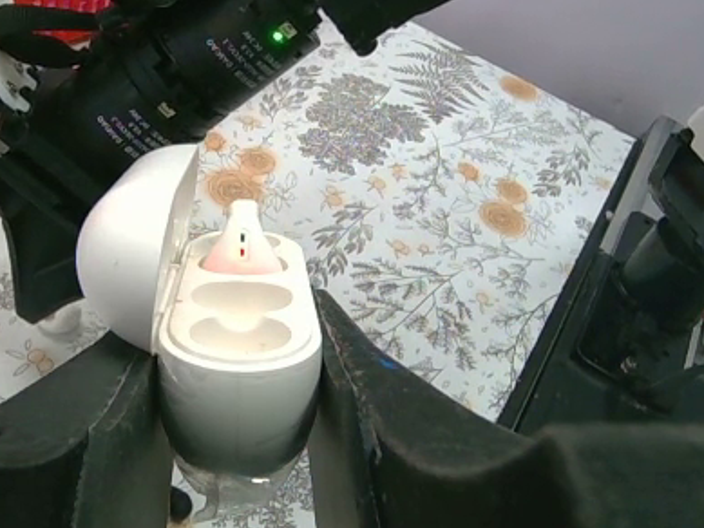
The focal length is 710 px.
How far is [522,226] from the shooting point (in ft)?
1.959

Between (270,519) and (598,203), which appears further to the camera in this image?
(598,203)

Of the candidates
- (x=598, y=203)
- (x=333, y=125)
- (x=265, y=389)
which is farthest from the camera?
(x=598, y=203)

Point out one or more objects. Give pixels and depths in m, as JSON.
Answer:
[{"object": "open white charging case", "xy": [236, 355], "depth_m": 0.097}, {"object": "pinkish-white bud", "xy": [241, 250], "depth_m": 0.126}]

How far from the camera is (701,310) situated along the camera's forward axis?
53.7 cm

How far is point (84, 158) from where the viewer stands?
0.275 metres

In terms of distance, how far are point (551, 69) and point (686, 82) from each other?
0.130 metres

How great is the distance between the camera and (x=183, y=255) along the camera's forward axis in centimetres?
12.3

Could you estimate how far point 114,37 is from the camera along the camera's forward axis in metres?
0.266

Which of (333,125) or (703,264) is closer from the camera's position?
(703,264)

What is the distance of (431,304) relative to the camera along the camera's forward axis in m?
0.505

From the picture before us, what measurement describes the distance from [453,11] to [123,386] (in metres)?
0.788

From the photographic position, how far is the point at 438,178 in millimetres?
606

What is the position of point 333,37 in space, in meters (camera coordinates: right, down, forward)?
(-0.019, -0.231, 0.714)

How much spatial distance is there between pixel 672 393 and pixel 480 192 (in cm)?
20.5

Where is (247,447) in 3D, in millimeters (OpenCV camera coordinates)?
(-15, 25, 99)

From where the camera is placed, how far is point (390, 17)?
255 millimetres

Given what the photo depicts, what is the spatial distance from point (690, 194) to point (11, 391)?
424 millimetres
